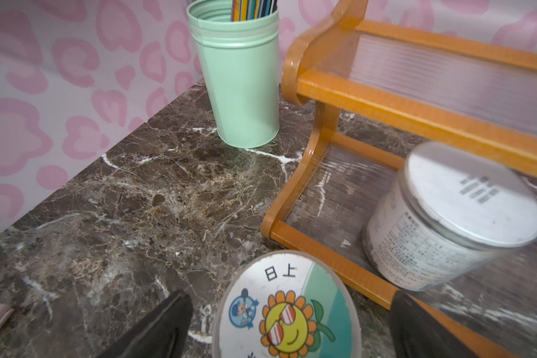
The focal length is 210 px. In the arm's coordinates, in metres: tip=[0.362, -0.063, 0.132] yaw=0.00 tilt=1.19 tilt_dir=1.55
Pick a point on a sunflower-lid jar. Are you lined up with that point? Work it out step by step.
Sunflower-lid jar: pixel (284, 322)
Where the gripper would land, going straight down: (285, 315)
Offset right in the image ≈ -0.001 m
Offset up in the image ≈ -0.004 m
Image right, in the arm's axes = (cos(yaw), sin(yaw)) = (cos(0.00), sin(0.00)) = (1.000, 0.000)
Image up, in the arm's axes = (-sin(yaw), cos(yaw)) = (0.000, 1.000)
Move = offset right * image right + offset up * image up = -0.001 * (1.000, 0.000) + (-0.004) * (0.000, 1.000) = (-0.001, -0.004) m
Goal = tip + move = (0.362, -0.063) + (-0.001, -0.004) = (0.361, -0.067) m
Distance to move = sqrt((-0.001)^2 + (-0.004)^2) = 0.004 m
Lined up (within 0.02 m)? 0.004 < 0.02, so yes
